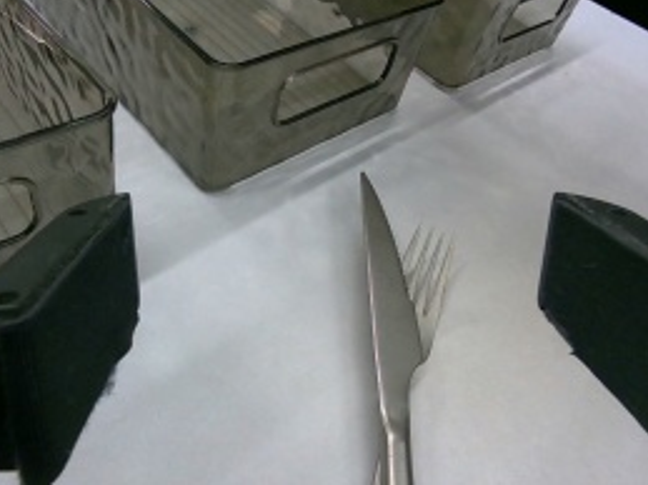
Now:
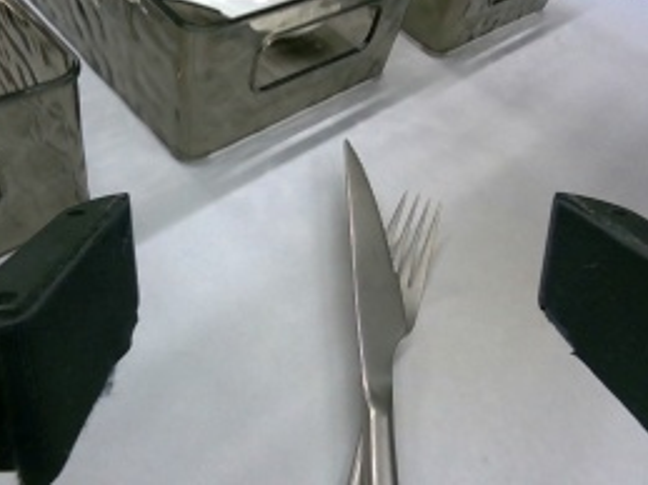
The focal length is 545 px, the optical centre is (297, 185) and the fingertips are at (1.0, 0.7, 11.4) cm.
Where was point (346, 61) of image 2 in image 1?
[363, 96]
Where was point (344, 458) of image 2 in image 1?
[361, 482]
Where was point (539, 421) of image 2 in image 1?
[554, 450]
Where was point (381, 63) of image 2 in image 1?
[396, 98]
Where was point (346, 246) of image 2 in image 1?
[363, 274]
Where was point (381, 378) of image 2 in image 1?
[398, 405]
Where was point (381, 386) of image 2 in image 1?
[398, 412]
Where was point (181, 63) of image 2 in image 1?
[208, 99]
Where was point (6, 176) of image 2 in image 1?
[42, 205]
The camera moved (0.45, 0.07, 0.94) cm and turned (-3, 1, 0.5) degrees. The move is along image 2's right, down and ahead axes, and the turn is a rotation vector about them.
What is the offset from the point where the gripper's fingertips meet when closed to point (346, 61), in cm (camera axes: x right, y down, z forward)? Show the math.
In image 1: (363, 96)
Lens distortion: small
Corrected for the turn = (363, 96) rotated by (3, -1, -0.5) degrees = (353, 66)
Disparity in x = 353 - 346 = 7 px, too small to triangulate
Estimated depth ~ 29.3 cm
Right of the camera = (x - centre x) * depth / focal length = (346 - 297) * 29.3 / 545 = 2.6 cm
Down from the camera = (y - centre y) * depth / focal length = (61 - 185) * 29.3 / 545 = -6.7 cm
From the fingertips = (right, down, depth) - fingertips = (2.6, -6.7, 29.3) - (1.0, 0.7, 11.4) = (1.6, -7.4, 17.9) cm
If I closed now, would that point be between the fingertips? no
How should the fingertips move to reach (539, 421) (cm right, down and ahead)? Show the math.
In image 1: (554, 450)
Lens distortion: small
Corrected for the turn = (554, 450) rotated by (3, -1, -0.5) degrees = (539, 412)
Disparity in y = 412 - 421 = -9 px, too small to triangulate
Estimated depth ~ 20.9 cm
Right of the camera = (x - centre x) * depth / focal length = (539 - 297) * 20.9 / 545 = 9.3 cm
Down from the camera = (y - centre y) * depth / focal length = (421 - 185) * 20.9 / 545 = 9.1 cm
From the fingertips = (right, down, depth) - fingertips = (9.3, 9.1, 20.9) - (1.0, 0.7, 11.4) = (8.3, 8.4, 9.5) cm
If I closed now, would that point be between the fingertips? no
